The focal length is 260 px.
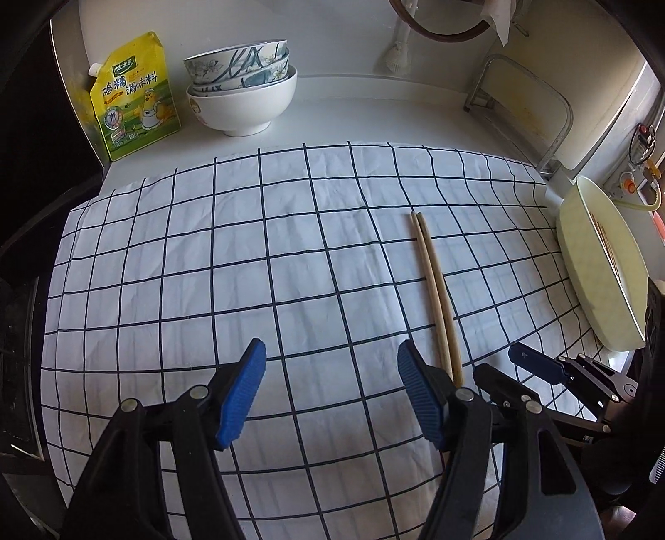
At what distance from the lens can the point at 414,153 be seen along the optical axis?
0.250m

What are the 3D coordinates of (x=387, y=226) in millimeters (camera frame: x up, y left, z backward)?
(47, -51, -222)

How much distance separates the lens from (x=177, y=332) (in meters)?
0.162

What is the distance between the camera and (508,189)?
27.3cm

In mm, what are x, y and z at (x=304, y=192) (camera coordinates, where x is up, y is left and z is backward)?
(79, 25, -225)

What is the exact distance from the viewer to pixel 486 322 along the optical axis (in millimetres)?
189

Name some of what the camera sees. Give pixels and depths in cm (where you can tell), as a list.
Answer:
- yellow seasoning pouch (133,100)
- tray (582,270)
- checked cloth (249,258): 19.4 cm
- metal rack (569,119)

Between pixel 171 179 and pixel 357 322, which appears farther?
pixel 171 179

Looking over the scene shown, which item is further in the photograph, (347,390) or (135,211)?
(135,211)

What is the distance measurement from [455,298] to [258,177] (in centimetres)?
21.1

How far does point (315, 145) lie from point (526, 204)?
11.80 inches

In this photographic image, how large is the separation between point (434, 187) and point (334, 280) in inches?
6.47

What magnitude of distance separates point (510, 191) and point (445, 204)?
13.6 cm

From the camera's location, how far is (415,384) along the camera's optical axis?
0.092 metres

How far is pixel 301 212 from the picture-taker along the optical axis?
0.218 m

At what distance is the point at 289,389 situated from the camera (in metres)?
0.155

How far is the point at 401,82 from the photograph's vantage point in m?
0.335
